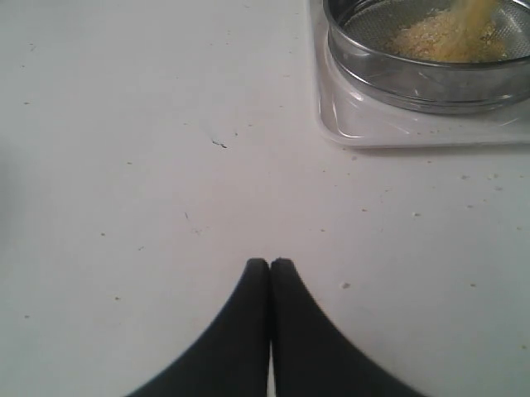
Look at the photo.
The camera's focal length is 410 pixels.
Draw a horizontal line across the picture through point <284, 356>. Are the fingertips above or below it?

above

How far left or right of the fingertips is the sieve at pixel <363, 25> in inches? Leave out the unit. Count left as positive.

-3.9

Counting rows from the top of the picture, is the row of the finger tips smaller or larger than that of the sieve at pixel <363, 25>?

larger

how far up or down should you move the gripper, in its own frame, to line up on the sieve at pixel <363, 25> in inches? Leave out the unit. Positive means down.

-2.9

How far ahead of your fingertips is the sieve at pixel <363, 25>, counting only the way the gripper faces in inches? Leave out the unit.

13.5

